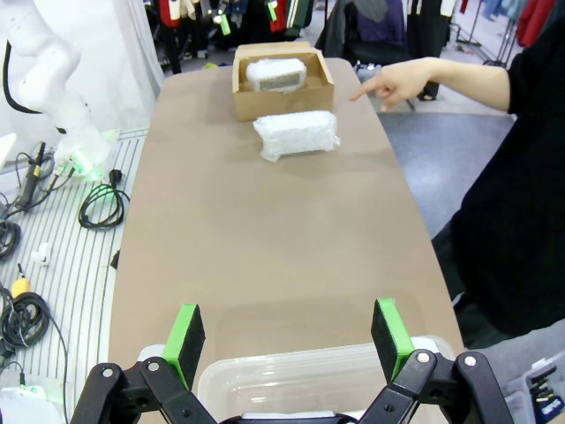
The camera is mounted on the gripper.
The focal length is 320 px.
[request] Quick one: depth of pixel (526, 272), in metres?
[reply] 0.472 m.
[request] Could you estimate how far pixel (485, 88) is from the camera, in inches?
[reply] Somewhere near 19.9 in.
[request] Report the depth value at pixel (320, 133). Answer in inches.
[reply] 26.1 in or so.
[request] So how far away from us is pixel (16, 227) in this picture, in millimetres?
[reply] The depth is 756 mm.
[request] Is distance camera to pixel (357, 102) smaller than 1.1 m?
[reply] Yes.
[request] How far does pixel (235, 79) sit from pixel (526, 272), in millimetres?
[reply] They're about 772 mm apart.
